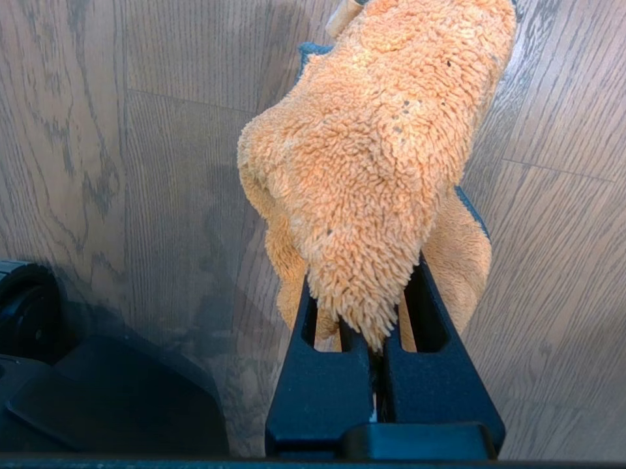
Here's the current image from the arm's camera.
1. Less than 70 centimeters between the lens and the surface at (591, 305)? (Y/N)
Y
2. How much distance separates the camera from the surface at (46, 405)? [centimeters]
About 32.7 centimeters
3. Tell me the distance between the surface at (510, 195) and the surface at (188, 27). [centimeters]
About 37.1 centimeters
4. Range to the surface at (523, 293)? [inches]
About 19.7 inches
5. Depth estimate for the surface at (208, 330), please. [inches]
About 21.1 inches
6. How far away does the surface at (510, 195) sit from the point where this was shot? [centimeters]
About 45.1 centimeters
